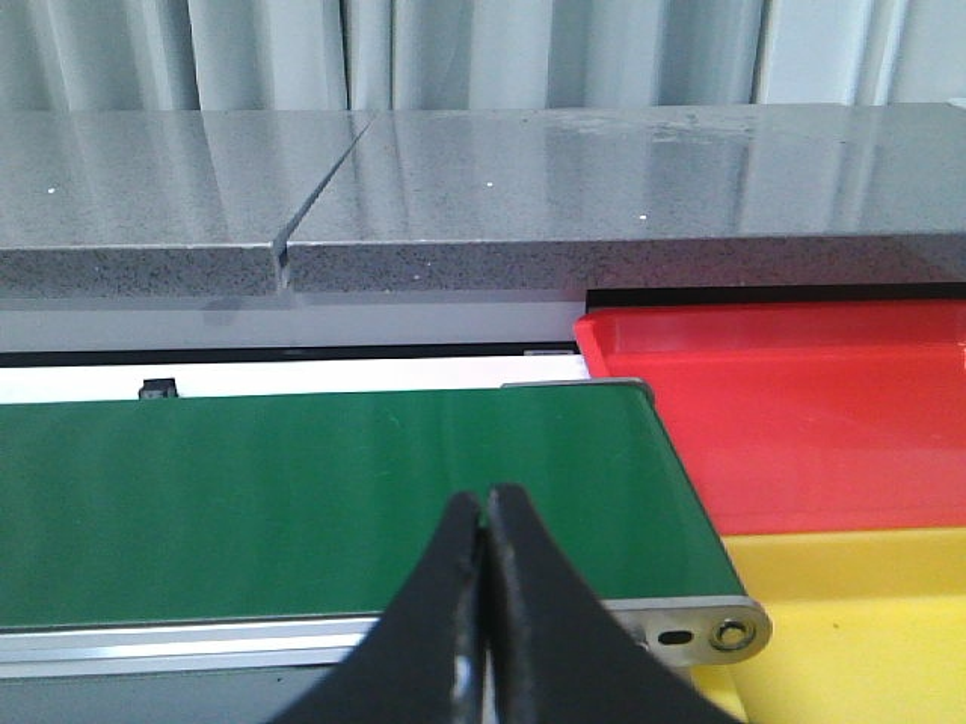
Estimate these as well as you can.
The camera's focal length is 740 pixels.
Prompt: left/right distance from the fingertips to the yellow tray at (867, 607)
Answer in cm. Positive means right.
Response: +17.0

Prompt: Quick sanity check: is the red tray at (812, 415) closer than 100 cm to the end effector tips? Answer yes or no.
Response: yes

Prompt: Along the approach direction, how far must the gripper still advance to reach the yellow tray at (867, 607)? Answer in cm.
Response: 17.7

Prompt: How should the TCP move vertically in its camera image, up or down, to point straight at the yellow tray at (867, 607)?
Response: down

